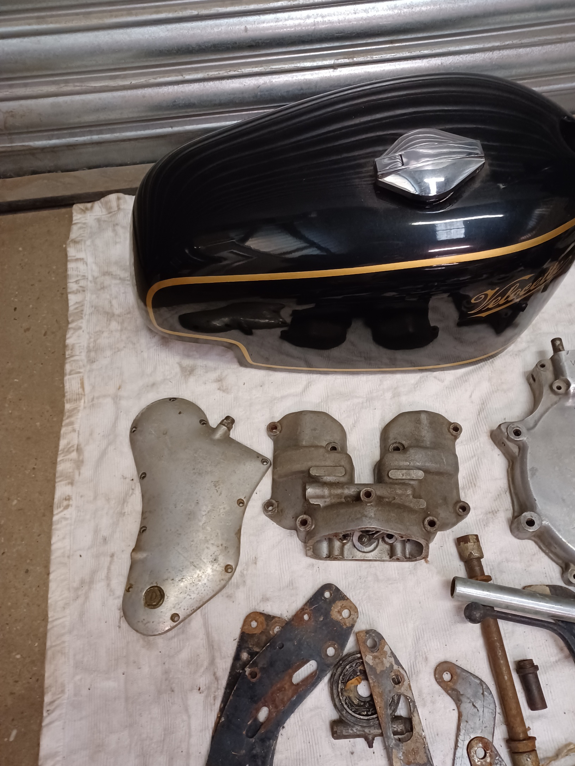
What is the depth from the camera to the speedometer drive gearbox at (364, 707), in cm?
63.4
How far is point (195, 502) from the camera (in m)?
0.711
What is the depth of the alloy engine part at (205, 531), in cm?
73.1
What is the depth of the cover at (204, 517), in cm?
73.1
